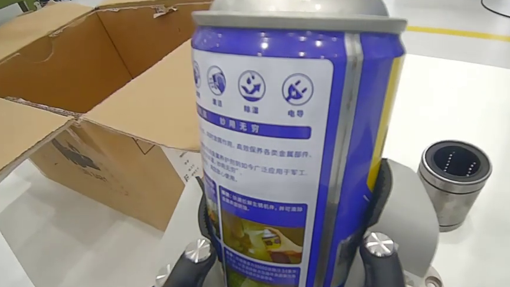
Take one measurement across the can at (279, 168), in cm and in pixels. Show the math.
Physical size ≈ 5.5 cm
Edge pixels: (203, 165), (377, 173)
Apparent size = √((377 - 203)² + (173 - 165)²) = 174 px
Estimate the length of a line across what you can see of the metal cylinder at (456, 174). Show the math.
Physical size ≈ 6.0 cm
Edge pixels: (443, 141), (469, 208)
Apparent size = √((469 - 443)² + (208 - 141)²) = 72 px
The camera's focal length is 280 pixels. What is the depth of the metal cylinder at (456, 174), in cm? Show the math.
Distance from the camera = focal length × physical size / apparent size = 280 × 6.0 / 72 = 23.3 cm
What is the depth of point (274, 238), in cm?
8.8
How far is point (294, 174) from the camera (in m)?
0.08
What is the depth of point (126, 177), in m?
0.24
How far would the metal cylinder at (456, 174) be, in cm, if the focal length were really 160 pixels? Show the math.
Distance from the camera = focal length × physical size / apparent size = 160 × 6.0 / 72 = 13.3 cm
